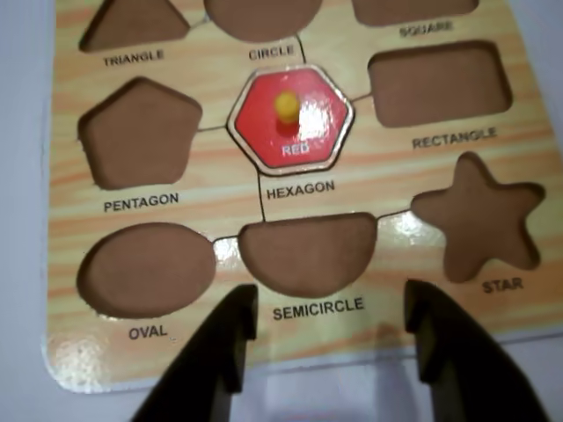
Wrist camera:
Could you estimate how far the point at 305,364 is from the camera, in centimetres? about 37.9 centimetres
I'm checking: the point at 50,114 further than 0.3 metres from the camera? yes
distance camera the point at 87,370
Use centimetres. about 37.9 centimetres
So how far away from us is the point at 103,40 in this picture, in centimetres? about 46.1 centimetres
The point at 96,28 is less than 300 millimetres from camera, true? no
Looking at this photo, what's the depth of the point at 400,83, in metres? about 0.441 metres
